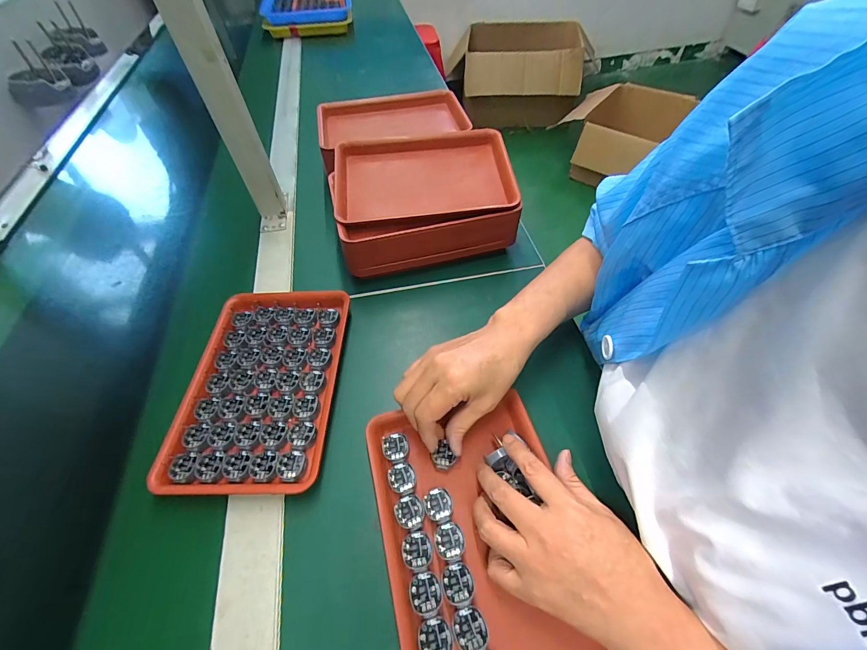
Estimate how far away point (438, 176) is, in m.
0.489
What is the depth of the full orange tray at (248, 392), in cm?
40.2
